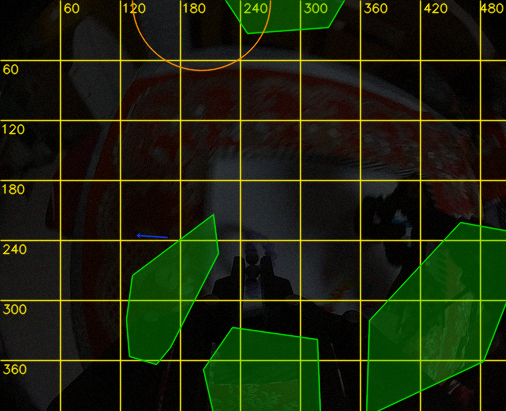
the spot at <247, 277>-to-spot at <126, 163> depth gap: 8.7 centimeters
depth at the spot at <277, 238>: 20.0 centimeters
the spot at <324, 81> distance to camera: 30.6 centimeters
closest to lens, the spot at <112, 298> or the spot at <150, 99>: the spot at <112, 298>
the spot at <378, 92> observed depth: 33.2 centimeters
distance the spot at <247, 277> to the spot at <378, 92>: 50.0 centimeters
